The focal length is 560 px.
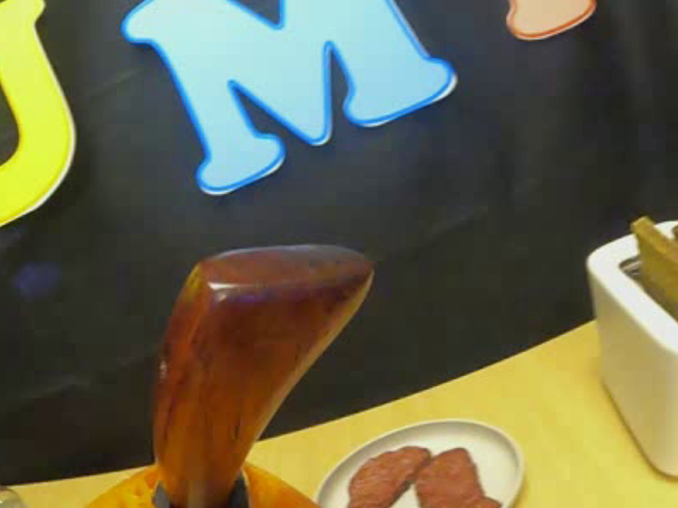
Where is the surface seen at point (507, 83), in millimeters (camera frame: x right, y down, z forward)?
(249, -263, 717)

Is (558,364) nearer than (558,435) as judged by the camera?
No

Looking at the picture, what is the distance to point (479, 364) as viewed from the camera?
2.633 ft

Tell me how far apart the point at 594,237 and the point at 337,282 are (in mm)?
804

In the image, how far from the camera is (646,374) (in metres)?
0.389

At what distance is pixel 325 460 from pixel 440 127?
0.499 meters

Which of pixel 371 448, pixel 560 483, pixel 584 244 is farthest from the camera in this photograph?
pixel 584 244

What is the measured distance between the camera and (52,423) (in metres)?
0.716

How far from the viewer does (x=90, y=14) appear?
2.012ft

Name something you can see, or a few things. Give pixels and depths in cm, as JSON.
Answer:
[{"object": "spoon", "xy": [242, 357], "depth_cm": 9.2}]

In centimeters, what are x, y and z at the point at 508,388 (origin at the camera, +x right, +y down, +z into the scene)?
(21.2, 18.2, 62.5)

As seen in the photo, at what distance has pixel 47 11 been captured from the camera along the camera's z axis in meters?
0.601

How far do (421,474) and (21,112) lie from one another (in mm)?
694

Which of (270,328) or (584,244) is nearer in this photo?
(270,328)

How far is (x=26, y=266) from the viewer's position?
0.663m

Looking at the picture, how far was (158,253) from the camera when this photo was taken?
0.693 m

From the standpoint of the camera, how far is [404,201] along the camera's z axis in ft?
2.391

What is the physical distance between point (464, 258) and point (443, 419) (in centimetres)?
26.0
